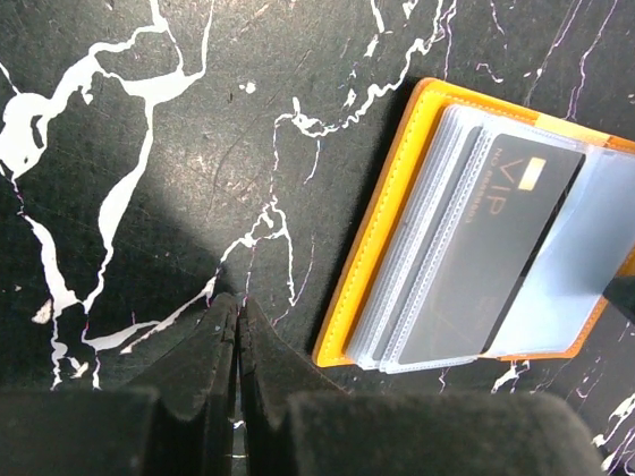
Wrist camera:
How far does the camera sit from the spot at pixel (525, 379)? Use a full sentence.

The spot at pixel (525, 379) has a depth from the camera of 26.9 cm.

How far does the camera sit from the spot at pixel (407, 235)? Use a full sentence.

The spot at pixel (407, 235) has a depth from the camera of 16.6 cm.

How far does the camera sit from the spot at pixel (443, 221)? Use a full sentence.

The spot at pixel (443, 221) has a depth from the camera of 16.6 cm.

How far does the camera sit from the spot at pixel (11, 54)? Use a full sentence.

The spot at pixel (11, 54) has a depth from the camera of 9.8 cm.

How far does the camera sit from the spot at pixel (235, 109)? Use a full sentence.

The spot at pixel (235, 109) has a depth from the camera of 12.9 cm.

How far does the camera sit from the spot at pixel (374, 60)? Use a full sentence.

The spot at pixel (374, 60) has a depth from the camera of 14.5 cm.

